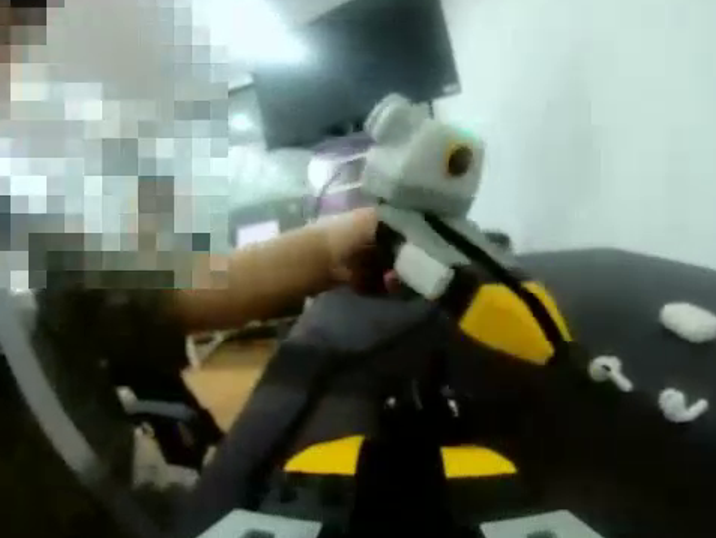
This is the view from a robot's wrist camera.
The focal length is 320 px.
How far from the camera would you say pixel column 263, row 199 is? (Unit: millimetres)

Approximately 2554 millimetres

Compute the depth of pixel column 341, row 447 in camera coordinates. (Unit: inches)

Approximately 3.7 inches

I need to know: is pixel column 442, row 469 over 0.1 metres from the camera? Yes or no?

No

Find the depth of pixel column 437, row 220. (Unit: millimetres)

Approximately 220 millimetres

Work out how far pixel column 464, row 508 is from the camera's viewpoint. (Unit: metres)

Approximately 0.056 metres

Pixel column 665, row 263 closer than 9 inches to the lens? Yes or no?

No

